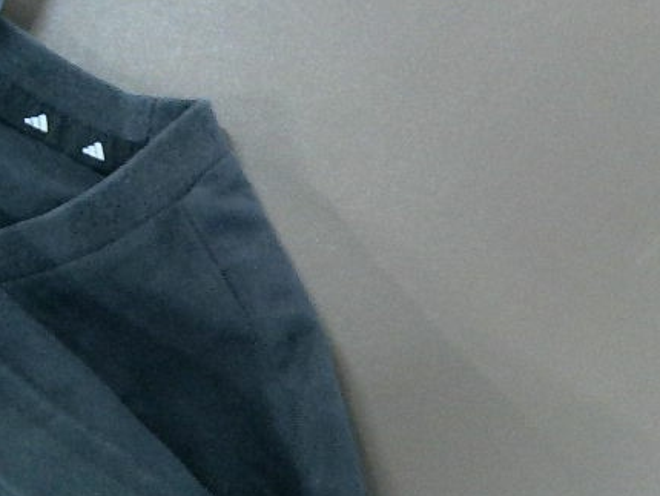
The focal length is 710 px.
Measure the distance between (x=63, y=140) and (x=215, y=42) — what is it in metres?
0.05

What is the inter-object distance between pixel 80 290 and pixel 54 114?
50 mm

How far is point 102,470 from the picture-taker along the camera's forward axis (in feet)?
0.55

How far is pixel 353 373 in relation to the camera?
0.19 metres

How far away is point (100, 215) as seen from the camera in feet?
0.61

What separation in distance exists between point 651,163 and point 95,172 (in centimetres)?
15.0

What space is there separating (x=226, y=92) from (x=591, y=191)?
10.3 cm

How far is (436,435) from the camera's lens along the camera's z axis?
0.19 meters

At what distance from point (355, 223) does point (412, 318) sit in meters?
0.03

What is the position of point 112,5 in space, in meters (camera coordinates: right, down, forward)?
(-0.062, -0.070, 0.201)

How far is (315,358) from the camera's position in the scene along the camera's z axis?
0.618ft

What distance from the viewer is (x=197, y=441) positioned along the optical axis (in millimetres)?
183

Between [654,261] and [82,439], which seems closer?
[82,439]

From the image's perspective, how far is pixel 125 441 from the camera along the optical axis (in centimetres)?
17.2

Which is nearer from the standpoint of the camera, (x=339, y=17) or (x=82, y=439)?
(x=82, y=439)

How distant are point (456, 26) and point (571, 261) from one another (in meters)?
0.07

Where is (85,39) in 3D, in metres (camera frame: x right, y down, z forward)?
(-0.070, -0.060, 0.200)

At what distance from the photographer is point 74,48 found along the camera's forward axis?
0.20 metres

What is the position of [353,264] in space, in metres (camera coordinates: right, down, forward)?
(0.006, 0.005, 0.194)

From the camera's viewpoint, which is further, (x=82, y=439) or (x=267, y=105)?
(x=267, y=105)

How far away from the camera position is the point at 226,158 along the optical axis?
19.4 centimetres
